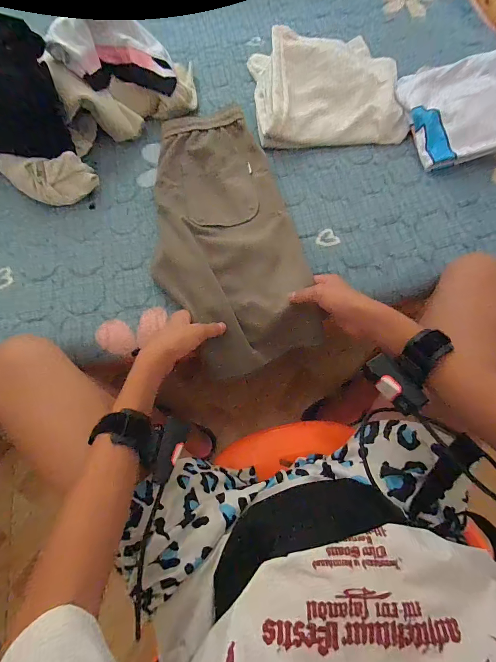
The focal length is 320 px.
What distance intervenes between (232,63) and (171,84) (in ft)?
0.68

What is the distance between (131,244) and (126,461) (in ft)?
1.22

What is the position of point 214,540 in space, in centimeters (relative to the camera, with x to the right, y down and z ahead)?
(-3.7, 23.5, 36.1)

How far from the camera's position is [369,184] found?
0.60 m

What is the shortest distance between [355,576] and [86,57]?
82.5 centimetres

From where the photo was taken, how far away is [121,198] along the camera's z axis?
598 millimetres

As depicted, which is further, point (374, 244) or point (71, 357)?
point (374, 244)

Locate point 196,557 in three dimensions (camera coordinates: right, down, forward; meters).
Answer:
(-0.056, 0.245, 0.348)

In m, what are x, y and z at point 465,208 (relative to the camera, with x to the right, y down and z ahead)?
(0.387, -0.217, 0.572)

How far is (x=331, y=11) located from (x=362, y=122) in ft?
1.50

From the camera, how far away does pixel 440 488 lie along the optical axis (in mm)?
380

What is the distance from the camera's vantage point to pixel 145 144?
0.64m

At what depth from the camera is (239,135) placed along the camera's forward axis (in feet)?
1.97

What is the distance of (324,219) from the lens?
0.57 m

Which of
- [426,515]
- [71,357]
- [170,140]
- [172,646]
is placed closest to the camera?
[172,646]

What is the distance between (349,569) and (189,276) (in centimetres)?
40.5

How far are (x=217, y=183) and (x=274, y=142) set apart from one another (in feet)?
0.50

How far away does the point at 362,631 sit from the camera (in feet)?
0.81

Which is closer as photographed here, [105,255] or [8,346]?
[8,346]

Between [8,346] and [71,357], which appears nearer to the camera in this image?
[8,346]

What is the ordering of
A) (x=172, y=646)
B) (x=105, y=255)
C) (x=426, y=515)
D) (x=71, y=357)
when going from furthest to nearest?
(x=105, y=255) > (x=71, y=357) > (x=426, y=515) > (x=172, y=646)

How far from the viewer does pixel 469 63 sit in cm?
61.6

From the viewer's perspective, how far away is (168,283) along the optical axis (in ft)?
1.62
